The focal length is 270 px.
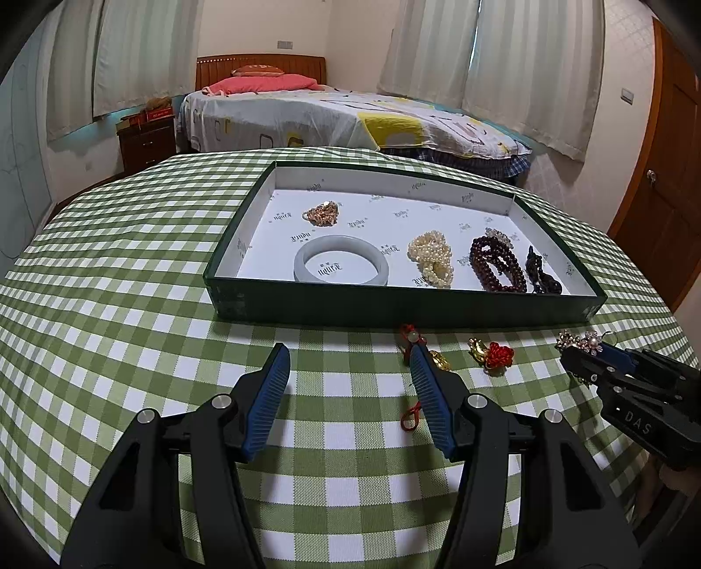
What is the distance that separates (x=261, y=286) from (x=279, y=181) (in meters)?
0.206

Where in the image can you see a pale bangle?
[341,266]

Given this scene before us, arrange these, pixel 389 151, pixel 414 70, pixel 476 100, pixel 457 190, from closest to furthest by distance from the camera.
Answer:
pixel 457 190
pixel 389 151
pixel 476 100
pixel 414 70

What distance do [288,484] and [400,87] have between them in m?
2.295

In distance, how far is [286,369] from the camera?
4.50 inches

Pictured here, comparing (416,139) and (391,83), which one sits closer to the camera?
(416,139)

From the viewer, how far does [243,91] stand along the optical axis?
1452 mm

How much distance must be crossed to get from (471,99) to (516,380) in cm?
191.8

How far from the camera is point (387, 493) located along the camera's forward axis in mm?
92

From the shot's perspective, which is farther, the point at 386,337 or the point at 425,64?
the point at 425,64

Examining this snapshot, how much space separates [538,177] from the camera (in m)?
1.313

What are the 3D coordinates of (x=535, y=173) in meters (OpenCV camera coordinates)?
(1.177, -0.694, 1.320)

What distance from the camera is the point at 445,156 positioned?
0.749 m

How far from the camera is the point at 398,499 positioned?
0.296ft

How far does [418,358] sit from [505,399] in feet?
0.255

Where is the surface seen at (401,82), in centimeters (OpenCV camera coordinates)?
(39.6, -155.3, 164.3)

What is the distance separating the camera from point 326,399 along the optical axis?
127mm

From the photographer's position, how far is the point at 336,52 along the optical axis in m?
1.988
